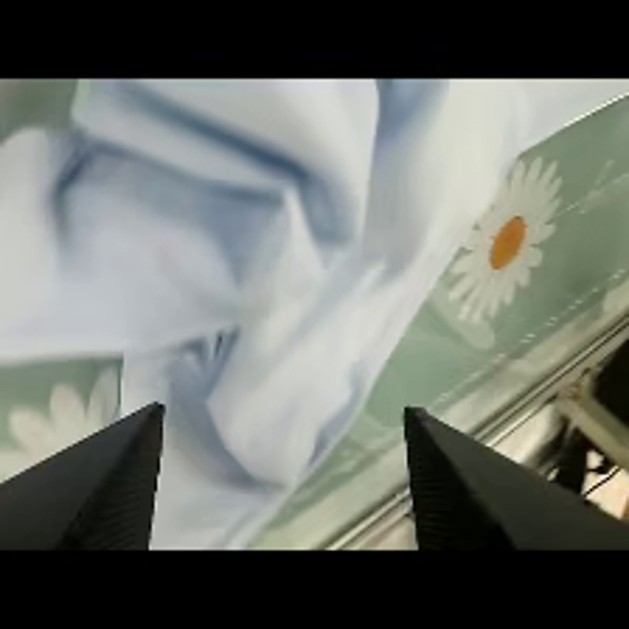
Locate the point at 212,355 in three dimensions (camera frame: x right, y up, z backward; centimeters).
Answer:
(-3.9, -1.4, -32.5)

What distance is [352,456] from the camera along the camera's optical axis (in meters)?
0.459

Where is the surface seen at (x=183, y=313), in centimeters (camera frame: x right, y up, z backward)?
(-4.8, 0.6, -30.0)

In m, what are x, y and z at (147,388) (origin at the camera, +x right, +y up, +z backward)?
(-0.067, -0.029, -0.309)

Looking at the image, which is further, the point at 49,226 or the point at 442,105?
the point at 442,105

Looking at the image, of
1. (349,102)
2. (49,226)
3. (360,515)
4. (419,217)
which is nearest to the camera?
(49,226)

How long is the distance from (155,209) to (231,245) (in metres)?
0.045

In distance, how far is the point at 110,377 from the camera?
0.292m

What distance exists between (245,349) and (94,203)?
0.395 ft

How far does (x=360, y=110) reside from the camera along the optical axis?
0.309m

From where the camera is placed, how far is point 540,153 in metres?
0.434

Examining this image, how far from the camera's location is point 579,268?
562 millimetres

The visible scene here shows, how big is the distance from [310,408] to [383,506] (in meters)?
0.163

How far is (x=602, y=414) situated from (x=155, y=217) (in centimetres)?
50.6

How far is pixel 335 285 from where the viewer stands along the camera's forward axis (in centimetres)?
36.1

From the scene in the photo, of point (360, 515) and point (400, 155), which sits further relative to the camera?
point (360, 515)

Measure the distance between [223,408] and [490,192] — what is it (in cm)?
21.3

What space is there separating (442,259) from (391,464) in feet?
0.552

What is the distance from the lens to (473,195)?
406 mm

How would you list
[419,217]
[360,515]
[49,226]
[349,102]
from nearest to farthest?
[49,226] → [349,102] → [419,217] → [360,515]

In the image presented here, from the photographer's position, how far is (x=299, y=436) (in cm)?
40.6

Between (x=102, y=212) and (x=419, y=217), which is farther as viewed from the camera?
(x=419, y=217)

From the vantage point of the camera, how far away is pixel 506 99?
1.258 feet
